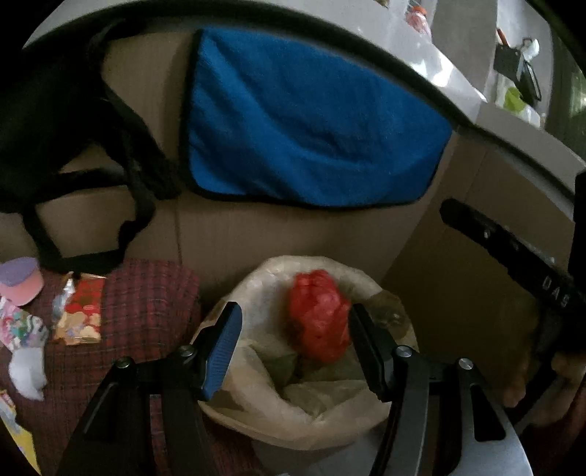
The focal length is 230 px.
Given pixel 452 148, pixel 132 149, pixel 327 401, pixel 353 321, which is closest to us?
pixel 353 321

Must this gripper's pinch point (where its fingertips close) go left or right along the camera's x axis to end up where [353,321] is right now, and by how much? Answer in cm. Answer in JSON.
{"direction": "right", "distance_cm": 3.0}

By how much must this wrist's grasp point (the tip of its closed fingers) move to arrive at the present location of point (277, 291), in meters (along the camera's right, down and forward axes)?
(-0.019, 0.018, 0.137)

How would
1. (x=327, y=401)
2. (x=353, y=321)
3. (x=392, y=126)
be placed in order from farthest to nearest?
(x=392, y=126)
(x=327, y=401)
(x=353, y=321)

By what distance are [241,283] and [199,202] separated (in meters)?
0.100

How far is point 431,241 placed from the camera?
1.225ft

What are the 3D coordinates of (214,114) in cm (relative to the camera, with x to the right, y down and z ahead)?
(-6.5, -10.9, 15.3)

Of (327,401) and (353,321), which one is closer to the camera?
(353,321)

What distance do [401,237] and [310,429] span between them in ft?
1.218

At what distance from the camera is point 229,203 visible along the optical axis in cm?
23.4

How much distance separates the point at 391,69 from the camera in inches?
7.08

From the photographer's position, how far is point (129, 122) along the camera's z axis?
0.375 feet

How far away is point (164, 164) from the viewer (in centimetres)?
16.2

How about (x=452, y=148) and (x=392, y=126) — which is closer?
(x=392, y=126)

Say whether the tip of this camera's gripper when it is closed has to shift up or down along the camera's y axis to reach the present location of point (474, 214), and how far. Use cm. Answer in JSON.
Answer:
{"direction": "up", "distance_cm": 5.6}

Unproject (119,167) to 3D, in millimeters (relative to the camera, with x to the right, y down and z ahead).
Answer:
(-172, -79, 163)

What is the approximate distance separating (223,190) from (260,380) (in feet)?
0.586

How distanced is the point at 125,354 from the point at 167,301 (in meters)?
0.079

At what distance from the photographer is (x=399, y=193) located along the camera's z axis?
0.989 feet

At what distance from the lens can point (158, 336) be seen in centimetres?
17.6

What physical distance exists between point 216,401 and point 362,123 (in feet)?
1.045

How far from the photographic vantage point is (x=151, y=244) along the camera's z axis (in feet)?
0.743

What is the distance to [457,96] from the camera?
19.6 cm

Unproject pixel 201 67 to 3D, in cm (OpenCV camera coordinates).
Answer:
(-7.2, -14.1, 12.4)

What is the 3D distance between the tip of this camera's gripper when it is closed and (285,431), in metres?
0.117

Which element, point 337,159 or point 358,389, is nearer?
point 358,389
